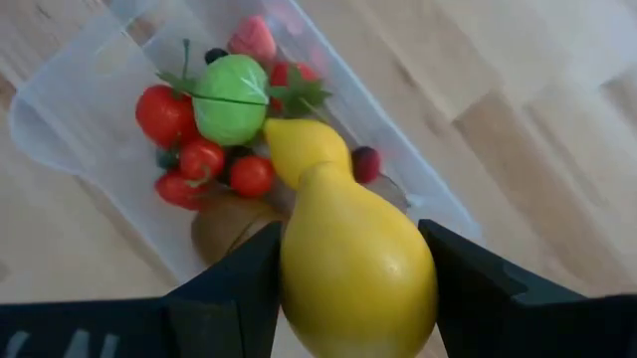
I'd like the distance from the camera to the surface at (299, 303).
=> 8.1 cm.
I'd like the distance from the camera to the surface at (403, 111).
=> 22.2 cm.
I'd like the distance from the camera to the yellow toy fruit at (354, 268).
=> 7.6 cm.
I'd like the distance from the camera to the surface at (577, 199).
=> 22.4 cm.
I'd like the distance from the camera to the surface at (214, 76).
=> 17.1 cm.
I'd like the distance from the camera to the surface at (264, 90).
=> 18.0 cm.
